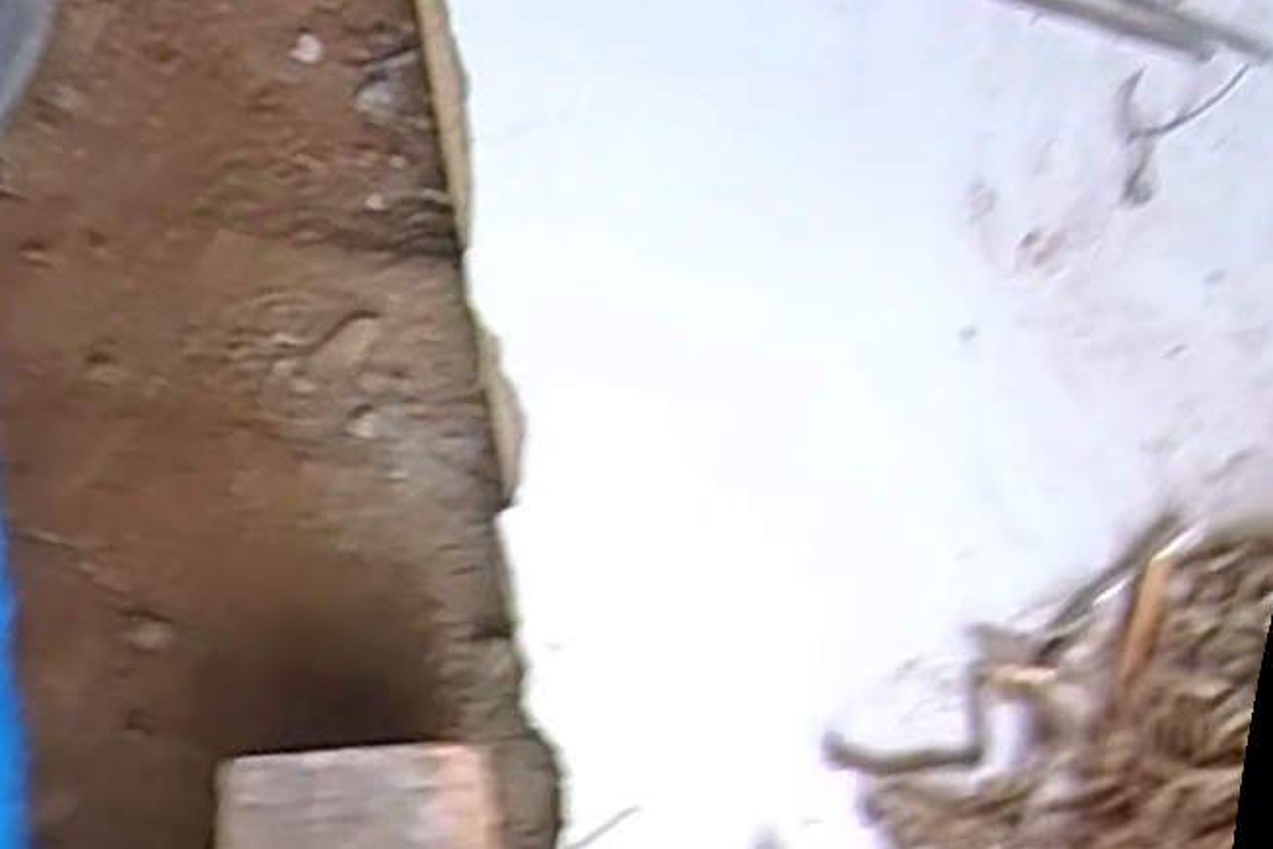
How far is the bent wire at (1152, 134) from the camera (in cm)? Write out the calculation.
Edges: (1245, 64), (1131, 206)
Physical size ~ 4.7 cm
Apparent size = sqrt((1245 - 1131)**2 + (206 - 64)**2) = 182 px
Focal length ~ 1530 px
Distance from the camera = focal length * physical size / apparent size = 1530 * 4.7 / 182 = 39.5 cm
